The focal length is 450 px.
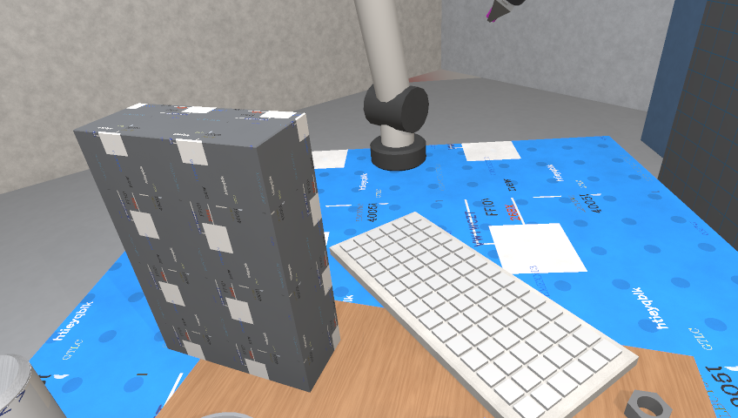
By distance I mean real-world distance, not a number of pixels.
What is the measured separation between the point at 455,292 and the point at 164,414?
28.1 centimetres

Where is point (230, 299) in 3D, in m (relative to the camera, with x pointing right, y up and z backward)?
(-0.109, -0.071, -0.352)

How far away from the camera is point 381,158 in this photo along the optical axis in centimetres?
72.7

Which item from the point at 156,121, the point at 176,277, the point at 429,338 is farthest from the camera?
the point at 429,338

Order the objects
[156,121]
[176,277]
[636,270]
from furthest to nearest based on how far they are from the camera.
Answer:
[636,270] > [176,277] > [156,121]

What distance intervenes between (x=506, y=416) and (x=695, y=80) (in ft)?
2.23

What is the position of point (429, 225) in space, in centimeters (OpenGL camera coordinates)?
(7.5, -2.0, -55.5)

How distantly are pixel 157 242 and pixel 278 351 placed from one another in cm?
12.8

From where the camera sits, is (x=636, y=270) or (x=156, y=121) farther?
(x=636, y=270)

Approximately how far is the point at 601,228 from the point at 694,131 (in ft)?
1.10

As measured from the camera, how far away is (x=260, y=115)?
1.031 feet

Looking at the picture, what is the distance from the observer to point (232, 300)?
352 millimetres

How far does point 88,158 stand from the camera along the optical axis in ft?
1.08

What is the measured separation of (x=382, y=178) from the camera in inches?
28.08

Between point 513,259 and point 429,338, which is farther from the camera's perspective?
point 513,259

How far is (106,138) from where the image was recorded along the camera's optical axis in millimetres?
310

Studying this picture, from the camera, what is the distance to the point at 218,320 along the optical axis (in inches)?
14.71

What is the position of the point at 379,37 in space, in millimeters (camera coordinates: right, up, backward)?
(15, 238, -624)

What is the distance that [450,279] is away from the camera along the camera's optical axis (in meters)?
0.46

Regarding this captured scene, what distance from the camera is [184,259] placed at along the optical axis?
0.35 meters

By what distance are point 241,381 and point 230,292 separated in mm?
99

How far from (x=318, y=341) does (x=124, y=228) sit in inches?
7.17

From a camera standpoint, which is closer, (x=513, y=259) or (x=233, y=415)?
(x=233, y=415)
